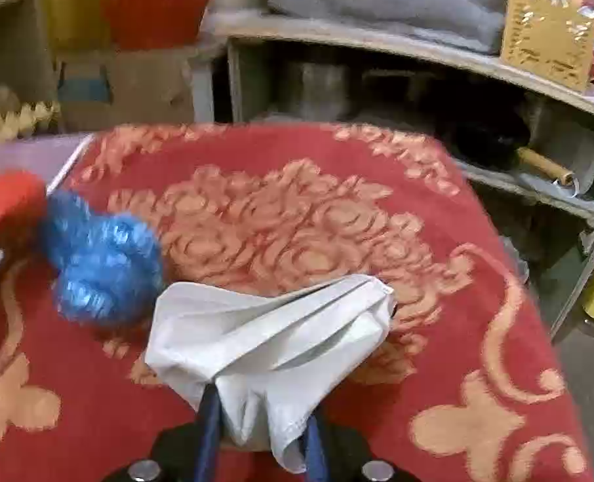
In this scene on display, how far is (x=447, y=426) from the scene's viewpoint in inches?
5.72

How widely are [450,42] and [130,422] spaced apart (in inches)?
27.69

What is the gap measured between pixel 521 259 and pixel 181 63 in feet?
2.589

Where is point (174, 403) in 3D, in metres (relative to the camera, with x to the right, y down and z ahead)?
(-0.050, 0.067, 0.152)

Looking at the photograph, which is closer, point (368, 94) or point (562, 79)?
point (562, 79)

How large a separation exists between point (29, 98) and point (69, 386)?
0.802m

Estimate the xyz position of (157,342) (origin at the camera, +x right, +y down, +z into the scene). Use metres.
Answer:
(-0.048, 0.034, 0.130)

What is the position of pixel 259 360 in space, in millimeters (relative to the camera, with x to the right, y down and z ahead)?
(-11, 36, 117)

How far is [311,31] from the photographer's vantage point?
1.995ft

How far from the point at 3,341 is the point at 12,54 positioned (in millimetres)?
784

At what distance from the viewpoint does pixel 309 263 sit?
226 millimetres

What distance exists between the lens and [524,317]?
7.65 inches

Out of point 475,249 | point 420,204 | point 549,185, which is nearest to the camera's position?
point 475,249

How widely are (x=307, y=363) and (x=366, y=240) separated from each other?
0.139 meters

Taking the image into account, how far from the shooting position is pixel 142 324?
186 millimetres

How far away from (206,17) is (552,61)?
0.685 metres

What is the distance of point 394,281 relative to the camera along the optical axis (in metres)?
0.215

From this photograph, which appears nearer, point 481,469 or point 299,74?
point 481,469

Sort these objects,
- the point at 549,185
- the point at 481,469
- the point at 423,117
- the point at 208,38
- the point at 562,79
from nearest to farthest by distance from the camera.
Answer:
the point at 481,469 < the point at 562,79 < the point at 549,185 < the point at 208,38 < the point at 423,117

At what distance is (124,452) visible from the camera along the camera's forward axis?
13.1 cm

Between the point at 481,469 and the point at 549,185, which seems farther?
the point at 549,185

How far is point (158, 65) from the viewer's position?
58.8 cm

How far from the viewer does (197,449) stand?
0.256ft
